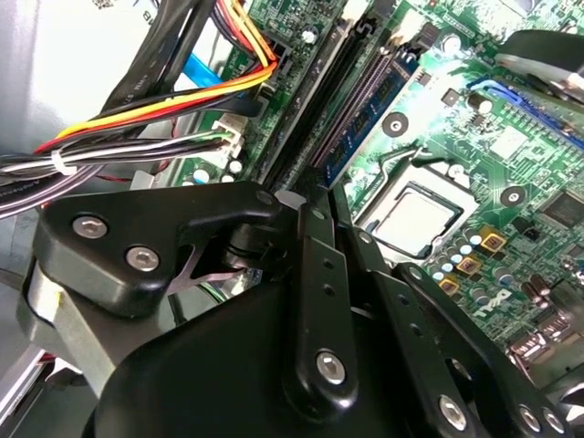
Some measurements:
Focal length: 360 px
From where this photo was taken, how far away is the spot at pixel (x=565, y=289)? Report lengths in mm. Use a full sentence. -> Relative to the camera, the spot at pixel (x=565, y=289) sits at a depth of 210 mm.
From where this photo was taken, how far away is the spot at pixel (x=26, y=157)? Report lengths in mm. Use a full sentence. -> Relative to the camera, the spot at pixel (x=26, y=157) sits at a depth of 121 mm.
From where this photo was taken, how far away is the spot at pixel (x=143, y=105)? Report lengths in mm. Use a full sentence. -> Relative to the camera, the spot at pixel (x=143, y=105) sits at a depth of 116 mm.
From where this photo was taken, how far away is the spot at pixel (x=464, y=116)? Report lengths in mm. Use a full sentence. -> Relative to the camera, the spot at pixel (x=464, y=116) sits at a depth of 165 mm.
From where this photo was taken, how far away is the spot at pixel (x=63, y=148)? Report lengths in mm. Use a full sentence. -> Relative to the camera, the spot at pixel (x=63, y=148) sits at a depth of 122 mm.
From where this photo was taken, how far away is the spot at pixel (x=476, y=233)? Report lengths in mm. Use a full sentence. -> Relative to the camera, the spot at pixel (x=476, y=233) sits at a depth of 194 mm.
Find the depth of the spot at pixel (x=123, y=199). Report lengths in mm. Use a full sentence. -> The spot at pixel (x=123, y=199) lies at roughly 87 mm from the camera.
